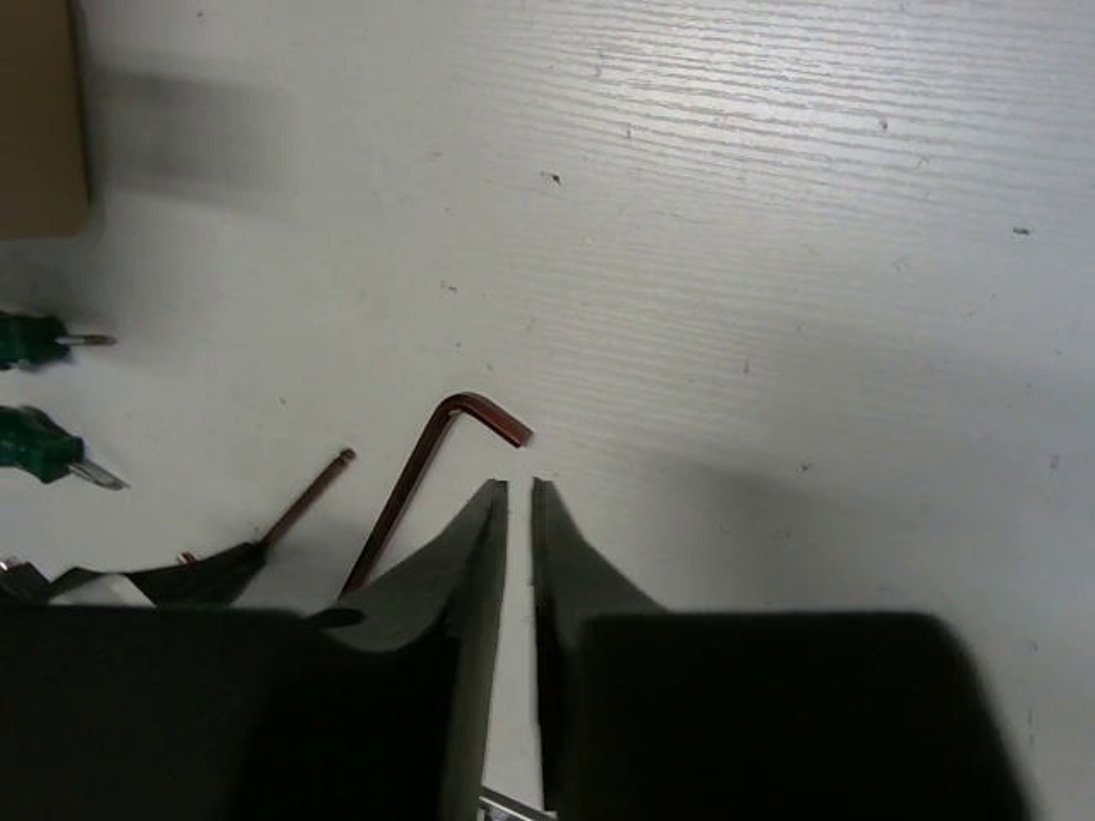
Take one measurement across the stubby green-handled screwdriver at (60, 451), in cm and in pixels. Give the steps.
Real size ≈ 2.8 cm
Edges: (48, 483), (67, 435)
Size in pixels = √((67 − 48)² + (483 − 435)²) = 52 px
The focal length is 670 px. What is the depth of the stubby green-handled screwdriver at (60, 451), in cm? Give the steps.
Distance from the camera = focal length × real size / size in pixels = 670 × 2.8 / 52 = 36.1 cm
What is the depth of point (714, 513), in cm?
25.8
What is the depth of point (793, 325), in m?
0.230
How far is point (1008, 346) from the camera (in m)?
0.209
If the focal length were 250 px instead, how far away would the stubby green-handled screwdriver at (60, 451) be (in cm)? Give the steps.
Distance from the camera = focal length × real size / size in pixels = 250 × 2.8 / 52 = 13.5 cm
